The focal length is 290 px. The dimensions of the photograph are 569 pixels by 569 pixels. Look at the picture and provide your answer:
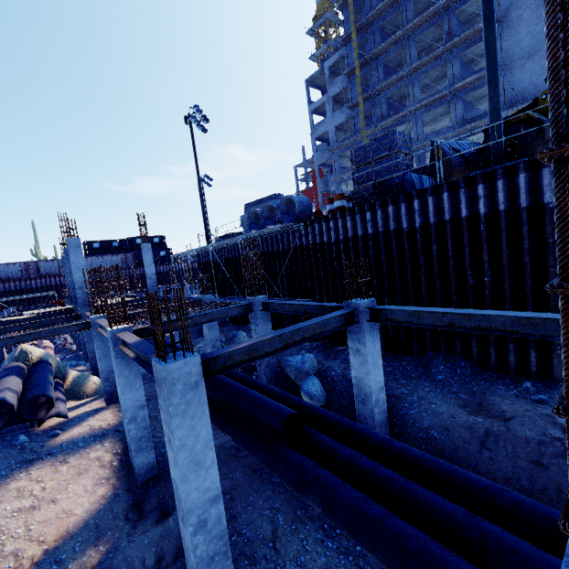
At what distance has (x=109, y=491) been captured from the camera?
8.47m

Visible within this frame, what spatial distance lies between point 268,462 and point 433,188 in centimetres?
969

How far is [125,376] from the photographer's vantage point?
338 inches

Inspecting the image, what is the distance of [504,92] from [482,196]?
2652 cm

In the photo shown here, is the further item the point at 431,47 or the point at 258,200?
the point at 431,47

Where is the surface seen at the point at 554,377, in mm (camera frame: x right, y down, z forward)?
(7595, 2607, 8284)

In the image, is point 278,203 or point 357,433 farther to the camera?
point 278,203

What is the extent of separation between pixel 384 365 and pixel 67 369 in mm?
16761

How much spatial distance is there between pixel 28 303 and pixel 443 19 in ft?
187

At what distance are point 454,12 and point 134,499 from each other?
143 feet

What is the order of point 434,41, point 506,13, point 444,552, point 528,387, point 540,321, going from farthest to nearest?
point 434,41
point 506,13
point 528,387
point 540,321
point 444,552

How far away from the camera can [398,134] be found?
38.6 feet

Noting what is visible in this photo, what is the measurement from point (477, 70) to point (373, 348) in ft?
110

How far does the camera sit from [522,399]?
7923mm

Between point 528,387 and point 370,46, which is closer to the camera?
point 528,387

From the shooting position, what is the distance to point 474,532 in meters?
4.21

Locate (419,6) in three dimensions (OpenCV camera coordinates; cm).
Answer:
(1516, -3122, 3290)

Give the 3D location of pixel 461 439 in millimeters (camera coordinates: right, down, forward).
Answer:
(4399, 3853, 7319)

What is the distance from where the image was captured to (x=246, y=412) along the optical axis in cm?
767

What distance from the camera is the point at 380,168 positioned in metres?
12.4

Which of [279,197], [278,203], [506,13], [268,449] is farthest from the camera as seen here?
[506,13]

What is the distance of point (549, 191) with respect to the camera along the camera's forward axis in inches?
306

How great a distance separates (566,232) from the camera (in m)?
0.87
